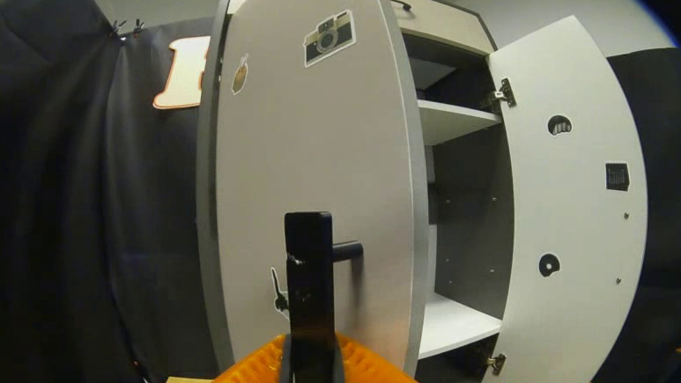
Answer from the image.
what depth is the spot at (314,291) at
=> Roughly 10.2cm.
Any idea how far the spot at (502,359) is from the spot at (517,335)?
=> Roughly 7.4cm.
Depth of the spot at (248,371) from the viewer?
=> Roughly 8.0cm.
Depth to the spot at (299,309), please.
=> Roughly 10.2cm.
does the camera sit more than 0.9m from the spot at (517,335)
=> No.
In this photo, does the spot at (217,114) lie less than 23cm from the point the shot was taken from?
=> No.
